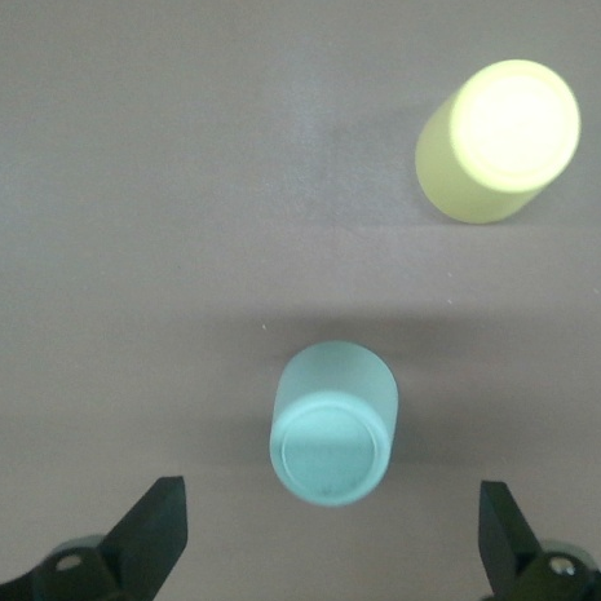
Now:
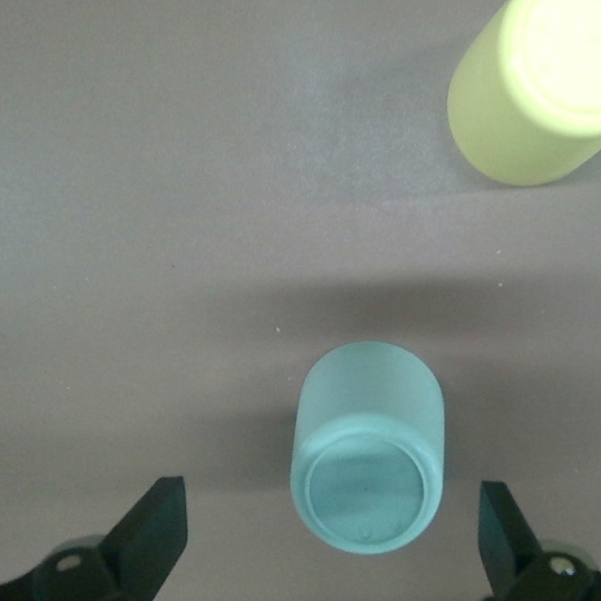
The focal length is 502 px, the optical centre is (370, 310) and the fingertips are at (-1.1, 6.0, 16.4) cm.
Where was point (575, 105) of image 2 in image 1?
[504, 169]
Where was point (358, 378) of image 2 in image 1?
[327, 366]
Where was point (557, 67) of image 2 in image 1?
[491, 141]
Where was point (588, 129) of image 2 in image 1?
[514, 187]
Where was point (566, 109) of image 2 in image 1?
[497, 172]
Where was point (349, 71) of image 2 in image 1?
[339, 121]
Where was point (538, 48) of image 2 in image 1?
[477, 126]
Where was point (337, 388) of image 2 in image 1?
[310, 373]
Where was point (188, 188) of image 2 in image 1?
[197, 203]
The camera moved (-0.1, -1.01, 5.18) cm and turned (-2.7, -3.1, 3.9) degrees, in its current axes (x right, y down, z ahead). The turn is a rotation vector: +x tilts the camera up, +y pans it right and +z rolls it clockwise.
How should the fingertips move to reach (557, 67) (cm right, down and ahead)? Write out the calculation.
Same point in image 1: (491, 141)
Lens distortion: small
Without the rotation = (491, 141) rotated by (2.7, 3.1, -3.9) degrees = (510, 102)
Parallax in x = 510 − 557 = -47 px
Pixels from centre = 510 − 370 = 140 px
Depth = (focal length × move right − pixels from centre × move ahead) / parallax = (502 × (-0.1) − 140 × 5.18) / (-47) = (-50.2 − 725.2) / (-47) = -775.4 / (-47) = 16.5 cm
Right of the camera = (x − centre x) × depth / focal length = (557 − 370) × 16.5 / 502 = 6.1 cm
Down from the camera = (y − centre y) × depth / focal length = (67 − 310) × 16.5 / 502 = -8.0 cm
Offset = (right, down, depth) − fingertips = (6.1, -8.0, 16.5) − (-1.1, 6.0, 16.4) = (7.2, -14.0, 0.1) cm
If I closed now, would that point be between the fingertips? no
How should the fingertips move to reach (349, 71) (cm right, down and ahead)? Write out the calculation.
Same point in image 1: (339, 121)
Lens distortion: small
Without the rotation = (339, 121) rotated by (2.7, 3.1, -3.9) degrees = (352, 96)
Parallax in y = 96 − 71 = 25 px
Pixels from centre = 96 − 310 = -214 px
Depth = (focal length × move down − pixels from centre × move ahead) / parallax = (502 × (-1.01) − (-214) × 5.18) / 25 = (-507.02 − (-1108.52)) / 25 = 601.5 / 25 = 24.1 cm
Right of the camera = (x − centre x) × depth / focal length = (349 − 370) × 24.1 / 502 = -1.0 cm
Down from the camera = (y − centre y) × depth / focal length = (71 − 310) × 24.1 / 502 = -11.5 cm
Offset = (right, down, depth) − fingertips = (-1.0, -11.5, 24.1) − (-1.1, 6.0, 16.4) = (0.1, -17.5, 7.7) cm
If I closed now, would that point be between the fingertips? no
